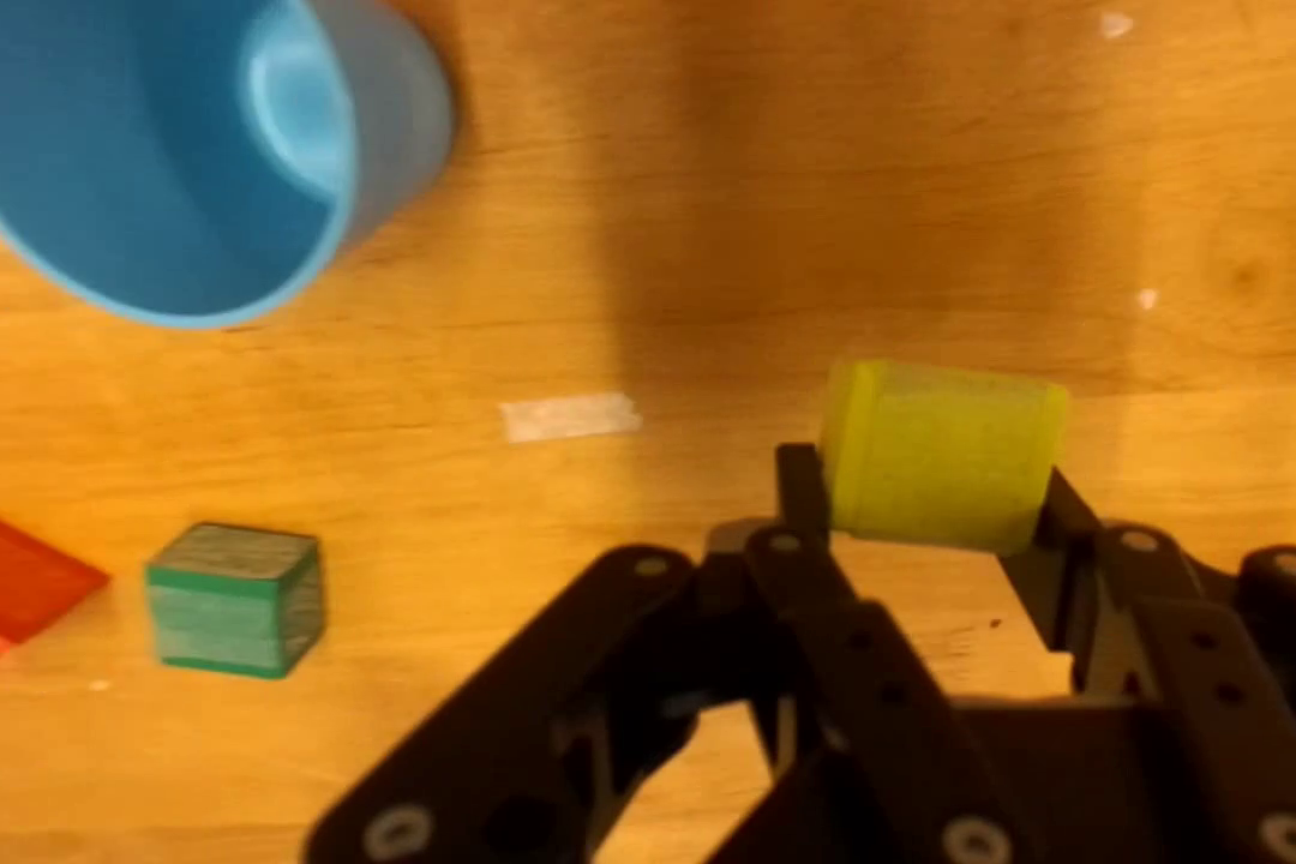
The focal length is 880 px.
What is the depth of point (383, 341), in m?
0.275
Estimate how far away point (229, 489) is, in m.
0.297
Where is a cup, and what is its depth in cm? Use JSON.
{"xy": [195, 169], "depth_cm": 22.9}
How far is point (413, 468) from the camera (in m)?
0.291
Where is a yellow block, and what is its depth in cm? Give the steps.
Location: (951, 462)
Edge pixels: (820, 442), (1052, 471)
Size in the image = √((1052 − 820)² + (471 − 442)²) = 234 px
Real size ≈ 3.8 cm
Depth = focal length × real size ÷ size in the image = 880 × 3.8 ÷ 234 = 14.3 cm
